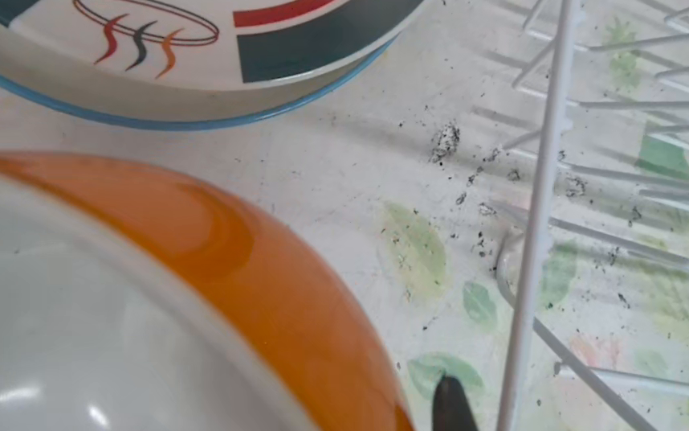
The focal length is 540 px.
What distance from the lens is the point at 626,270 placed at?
261 mm

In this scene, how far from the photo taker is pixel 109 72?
159 mm

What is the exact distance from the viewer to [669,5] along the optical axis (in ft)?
0.830

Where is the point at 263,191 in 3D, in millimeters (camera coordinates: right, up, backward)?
(-31, 11, -223)

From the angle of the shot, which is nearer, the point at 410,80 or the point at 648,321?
the point at 410,80

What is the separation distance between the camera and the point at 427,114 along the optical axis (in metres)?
0.233

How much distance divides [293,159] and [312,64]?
0.059 m

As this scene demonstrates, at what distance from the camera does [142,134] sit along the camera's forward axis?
8.37 inches

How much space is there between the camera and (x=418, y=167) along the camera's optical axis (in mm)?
235

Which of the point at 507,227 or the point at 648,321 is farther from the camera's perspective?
the point at 648,321

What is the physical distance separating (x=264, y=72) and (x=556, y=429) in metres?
0.203

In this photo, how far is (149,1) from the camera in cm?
17.1

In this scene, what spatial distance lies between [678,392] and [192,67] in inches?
10.59

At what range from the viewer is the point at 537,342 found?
25.5cm

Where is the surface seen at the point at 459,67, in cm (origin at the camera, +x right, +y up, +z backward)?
(5.2, 6.3, -23.4)

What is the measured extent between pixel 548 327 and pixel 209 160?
0.166 meters

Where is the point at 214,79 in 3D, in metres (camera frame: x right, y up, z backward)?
(-0.038, 0.039, -0.165)

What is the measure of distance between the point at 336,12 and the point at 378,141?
0.064m

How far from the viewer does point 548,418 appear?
0.259 meters

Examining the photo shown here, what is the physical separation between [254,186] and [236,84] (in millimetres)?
62
